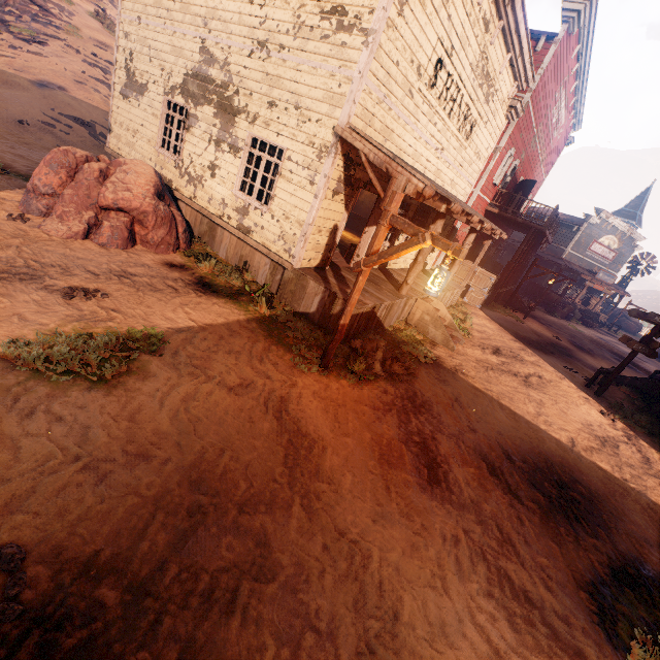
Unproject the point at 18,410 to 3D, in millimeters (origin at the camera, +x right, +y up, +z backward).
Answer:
(-3253, -844, -3441)

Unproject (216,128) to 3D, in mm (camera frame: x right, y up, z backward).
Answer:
(-3067, 5427, -8883)

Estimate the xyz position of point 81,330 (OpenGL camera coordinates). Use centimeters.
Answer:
(-364, -1, -484)

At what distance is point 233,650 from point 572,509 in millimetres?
5700

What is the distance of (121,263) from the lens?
7043mm

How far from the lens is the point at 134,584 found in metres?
2.60

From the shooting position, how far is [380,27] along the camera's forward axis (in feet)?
19.9

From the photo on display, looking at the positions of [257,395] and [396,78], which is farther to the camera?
[396,78]

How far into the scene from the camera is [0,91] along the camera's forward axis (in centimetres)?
1423

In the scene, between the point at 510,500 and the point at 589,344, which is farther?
the point at 589,344

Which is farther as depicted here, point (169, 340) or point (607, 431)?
point (607, 431)

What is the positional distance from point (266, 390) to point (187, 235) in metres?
5.93

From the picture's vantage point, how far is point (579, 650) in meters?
3.48

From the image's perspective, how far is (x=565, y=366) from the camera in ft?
44.8

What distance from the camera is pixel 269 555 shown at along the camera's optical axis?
314cm

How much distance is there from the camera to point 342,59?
6.54 meters

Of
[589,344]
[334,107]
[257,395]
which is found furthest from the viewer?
[589,344]

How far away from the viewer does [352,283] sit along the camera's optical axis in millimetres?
8641

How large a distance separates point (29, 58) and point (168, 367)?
2392 centimetres

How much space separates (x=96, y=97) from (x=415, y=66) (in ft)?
64.4

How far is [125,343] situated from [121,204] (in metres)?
4.37

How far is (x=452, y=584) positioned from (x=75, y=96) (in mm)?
24809

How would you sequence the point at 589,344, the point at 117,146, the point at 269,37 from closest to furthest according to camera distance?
1. the point at 269,37
2. the point at 117,146
3. the point at 589,344
